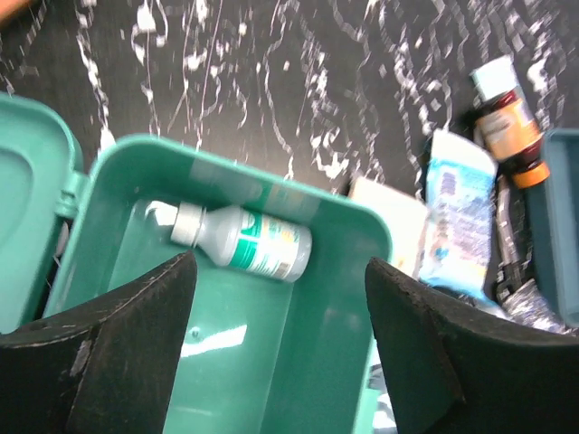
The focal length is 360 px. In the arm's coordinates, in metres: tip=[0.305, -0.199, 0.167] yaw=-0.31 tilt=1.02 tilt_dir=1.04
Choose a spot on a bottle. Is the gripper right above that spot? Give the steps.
Bottle: pixel (251, 241)
Spot straight below the gripper: (229, 262)
Gap right in the image ≈ 0.013 m
Gap up in the image ≈ 0.015 m
Image right, in the arm's axes = (cos(yaw), sin(yaw)) = (cos(-0.31), sin(-0.31)) = (0.952, -0.305)
Image up, in the arm's axes = (-sin(yaw), cos(yaw)) = (0.305, 0.952)
Move = gap right × image right + gap up × image up = 0.013 × (0.952, -0.305) + 0.015 × (0.305, 0.952) = (0.017, 0.010) m
Goal = tip + move = (0.305, -0.199) + (0.017, 0.010) = (0.322, -0.189) m
Length of the move = √(0.017² + 0.010²) = 0.01972 m
Lined up (within 0.02 m)? 0.01972 < 0.02, so yes
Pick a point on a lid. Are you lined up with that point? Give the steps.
Lid: pixel (495, 77)
Spot straight below the gripper: (229, 262)
Gap right in the image ≈ 0.299 m
Gap up in the image ≈ 0.208 m
Image right, in the arm's axes = (cos(yaw), sin(yaw)) = (cos(-0.31), sin(-0.31)) = (0.952, -0.305)
Image up, in the arm's axes = (-sin(yaw), cos(yaw)) = (0.305, 0.952)
Move = gap right × image right + gap up × image up = 0.299 × (0.952, -0.305) + 0.208 × (0.305, 0.952) = (0.348, 0.107) m
Goal = tip + move = (0.305, -0.199) + (0.348, 0.107) = (0.653, -0.092) m
Length of the move = √(0.348² + 0.107²) = 0.364 m
Lined up (within 0.02 m)? 0.364 ≥ 0.02, so no
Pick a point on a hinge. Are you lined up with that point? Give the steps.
Hinge: pixel (79, 183)
Spot straight below the gripper: (229, 262)
Gap right in the image ≈ -0.085 m
Gap up in the image ≈ 0.037 m
Image right, in the arm's axes = (cos(yaw), sin(yaw)) = (cos(-0.31), sin(-0.31)) = (0.952, -0.305)
Image up, in the arm's axes = (-sin(yaw), cos(yaw)) = (0.305, 0.952)
Move = gap right × image right + gap up × image up = -0.085 × (0.952, -0.305) + 0.037 × (0.305, 0.952) = (-0.070, 0.061) m
Goal = tip + move = (0.305, -0.199) + (-0.070, 0.061) = (0.235, -0.138) m
Length of the move = √((-0.070)² + 0.061²) = 0.093 m
Lined up (within 0.02 m)? 0.093 ≥ 0.02, so no
